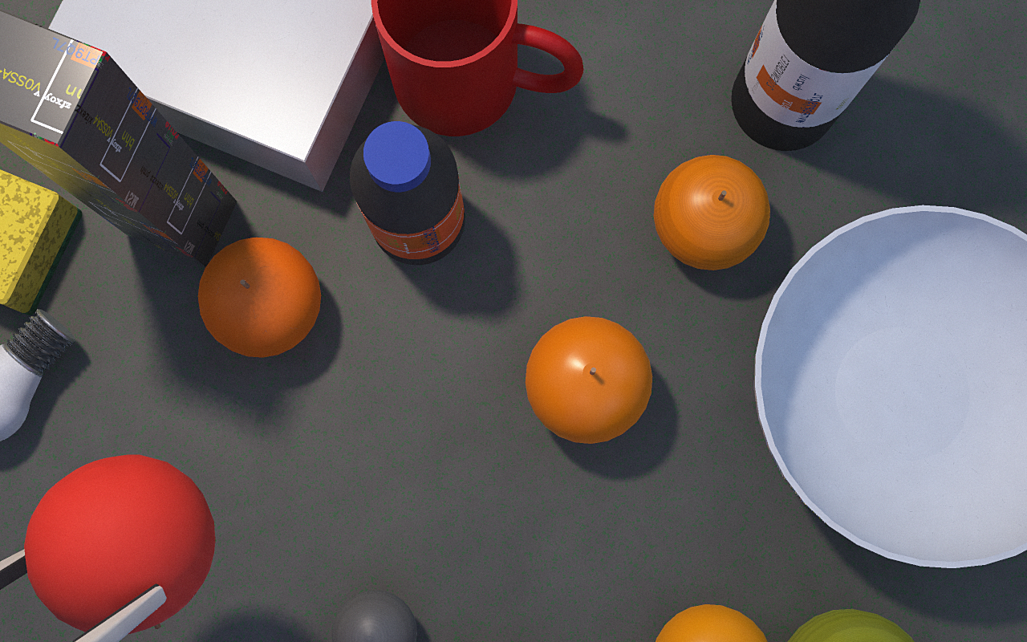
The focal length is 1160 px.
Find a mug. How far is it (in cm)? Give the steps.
Position in the image: (473, 79)
Opposite edges: (387, 68), (582, 68)
Span in pixels = 582 - 387 = 195 px
Actual span ≈ 9.9 cm
Depth = focal length × actual span / span in pixels = 1160 × 9.9 / 195 = 58.9 cm
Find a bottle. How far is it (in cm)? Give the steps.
Position in the image: (408, 193)
Opposite edges: (364, 215), (457, 168)
Span in pixels = √((457 - 364)² + (215 - 168)²) = 104 px
Actual span ≈ 5.0 cm
Depth = focal length × actual span / span in pixels = 1160 × 5.0 / 104 = 55.8 cm
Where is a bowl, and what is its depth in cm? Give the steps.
Position in the image: (905, 384)
Opposite edges: (890, 209), (890, 558)
Span in pixels = 558 - 209 = 349 px
Actual span ≈ 17.4 cm
Depth = focal length × actual span / span in pixels = 1160 × 17.4 / 349 = 57.8 cm
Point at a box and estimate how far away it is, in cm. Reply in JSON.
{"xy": [105, 141], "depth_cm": 46.9}
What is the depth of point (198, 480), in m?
0.622
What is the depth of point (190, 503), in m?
0.467
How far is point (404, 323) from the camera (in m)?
0.637
